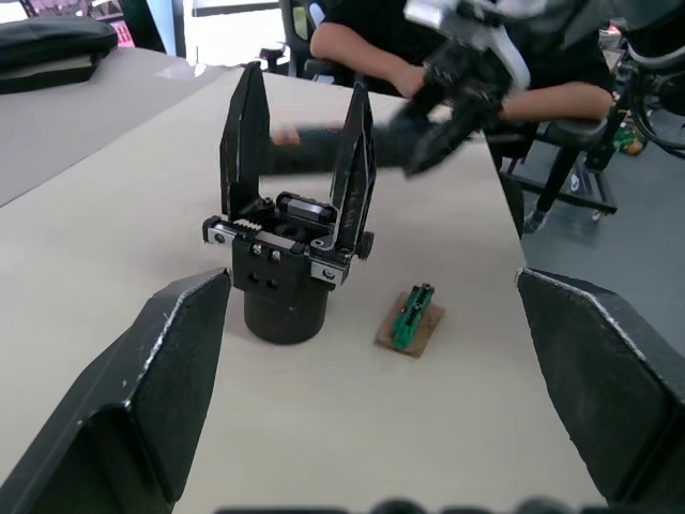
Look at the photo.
1. If I'm looking through this camera, how far away is pixel [151, 300] in cm? Round it.
Its depth is about 8 centimeters.
2. What's the z-distance of pixel [642, 101] from the camera in cm? Round it.
It's about 34 centimeters away.
3. What's the depth of pixel [102, 71] in this frame in cm? Round it.
Around 59 centimeters.
4. Please tell me the depth of pixel [192, 89] as seen from the camera. Use cm. Round it.
I'd estimate 57 centimeters.
5. Checking: how far is pixel [638, 464] from my camera right now in cm? Round it.
Maybe 6 centimeters.
